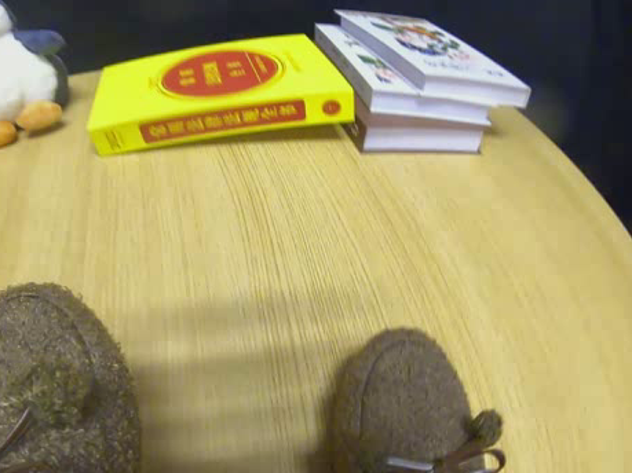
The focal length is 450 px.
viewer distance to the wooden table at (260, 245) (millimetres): 357
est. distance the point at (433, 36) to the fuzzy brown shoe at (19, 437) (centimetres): 66
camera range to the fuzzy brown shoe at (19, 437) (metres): 0.09
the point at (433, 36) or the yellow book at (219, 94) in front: yellow book at (219, 94)
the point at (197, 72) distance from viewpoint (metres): 0.47
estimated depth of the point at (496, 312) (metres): 0.35
